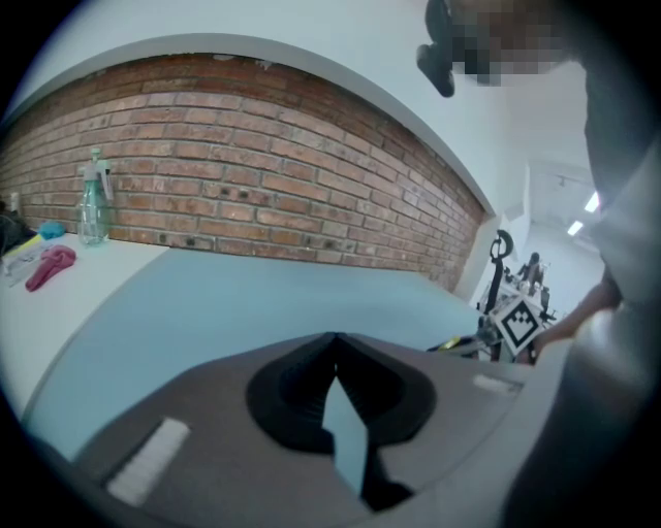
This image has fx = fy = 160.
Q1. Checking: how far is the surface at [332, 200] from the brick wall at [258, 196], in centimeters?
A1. It comes to 25.5 cm.

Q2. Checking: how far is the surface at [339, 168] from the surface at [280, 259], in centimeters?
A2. It comes to 39.5 cm.

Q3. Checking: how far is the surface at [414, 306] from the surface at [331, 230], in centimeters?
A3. It comes to 41.1 cm.

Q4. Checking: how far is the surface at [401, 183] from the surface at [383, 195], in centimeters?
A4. It comes to 12.0 cm.

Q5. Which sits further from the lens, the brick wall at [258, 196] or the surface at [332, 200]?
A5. the surface at [332, 200]

